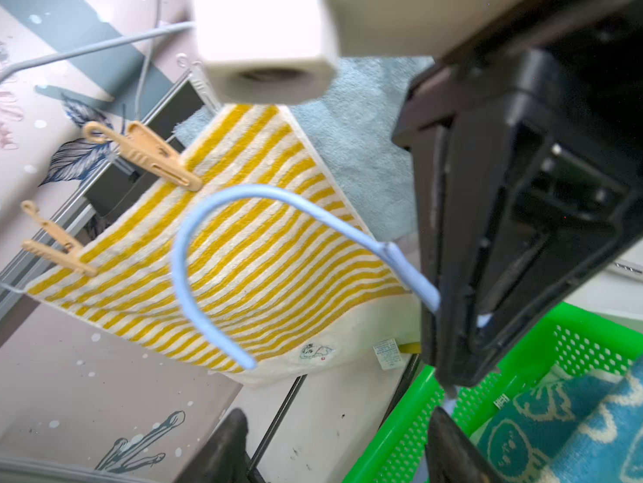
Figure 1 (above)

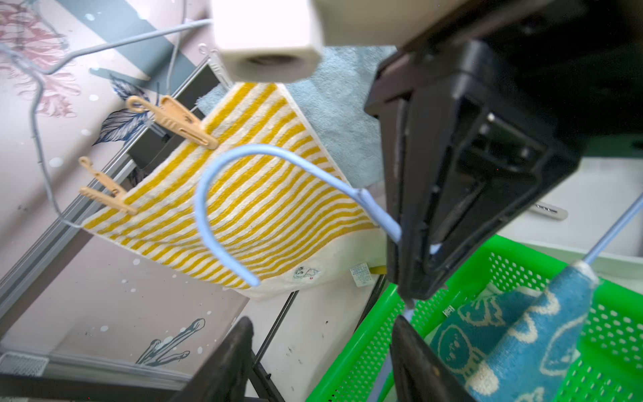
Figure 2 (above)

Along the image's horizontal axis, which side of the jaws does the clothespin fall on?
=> Left.
